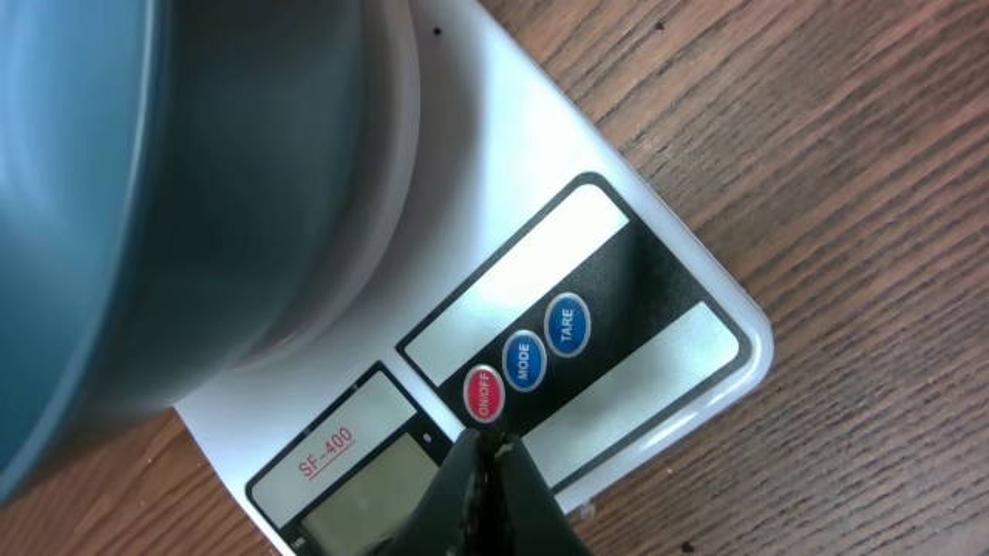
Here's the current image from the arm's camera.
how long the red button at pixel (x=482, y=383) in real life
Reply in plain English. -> 1.5 centimeters or so.
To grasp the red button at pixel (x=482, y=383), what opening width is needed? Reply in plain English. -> 1.0 centimeters wide.
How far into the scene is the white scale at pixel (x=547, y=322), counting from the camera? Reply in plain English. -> Its depth is about 12.2 centimeters.
